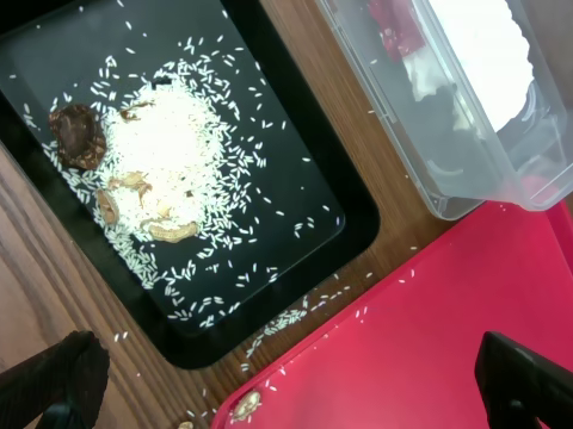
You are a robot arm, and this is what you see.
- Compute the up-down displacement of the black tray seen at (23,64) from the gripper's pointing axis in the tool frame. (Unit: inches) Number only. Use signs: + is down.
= -2.0
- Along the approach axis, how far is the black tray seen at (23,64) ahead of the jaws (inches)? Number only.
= 8.1
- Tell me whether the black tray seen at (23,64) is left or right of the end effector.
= left
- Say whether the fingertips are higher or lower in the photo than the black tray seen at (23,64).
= lower
